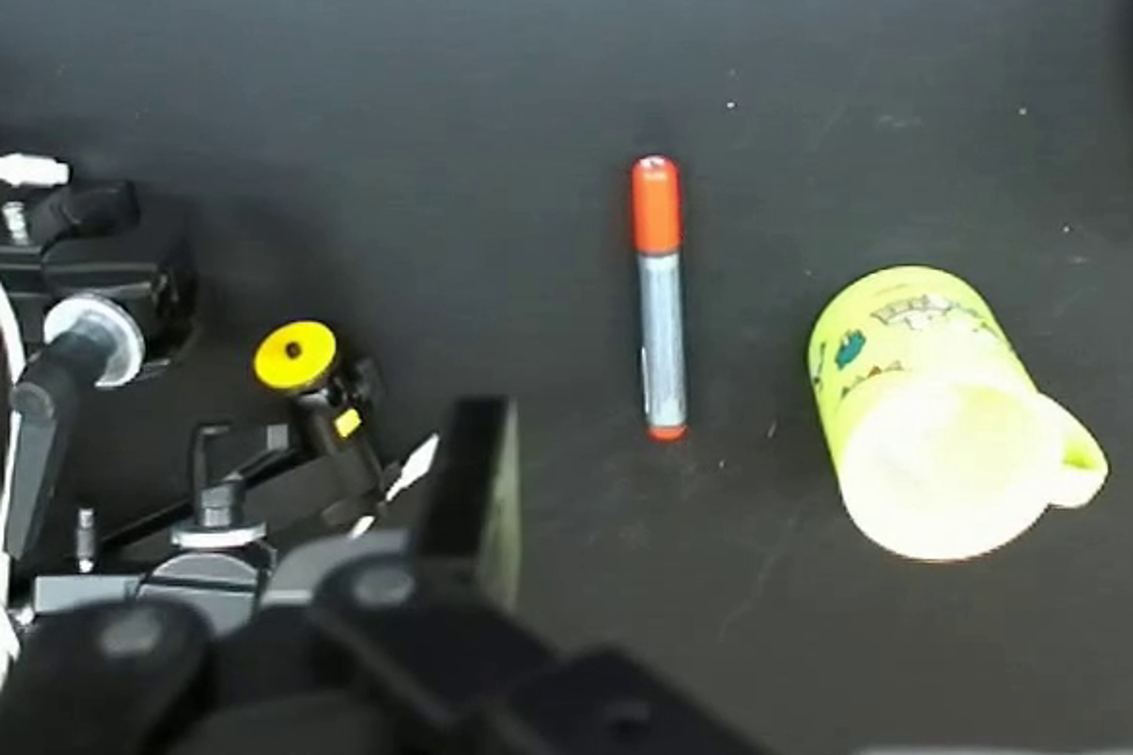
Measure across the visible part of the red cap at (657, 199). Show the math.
Physical size ≈ 4.1 cm
Endpoints: (657, 156), (657, 253)
Apparent size = 253 − 156 = 97 px
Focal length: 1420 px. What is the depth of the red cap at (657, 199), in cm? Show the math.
Distance = focal length × physical size / apparent size = 1420 × 4.1 / 97 = 60.0 cm
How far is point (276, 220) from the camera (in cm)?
59.4
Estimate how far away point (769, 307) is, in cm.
62.5
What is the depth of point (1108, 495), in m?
0.68
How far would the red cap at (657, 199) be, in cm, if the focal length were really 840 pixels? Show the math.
Distance = focal length × physical size / apparent size = 840 × 4.1 / 97 = 35.5 cm
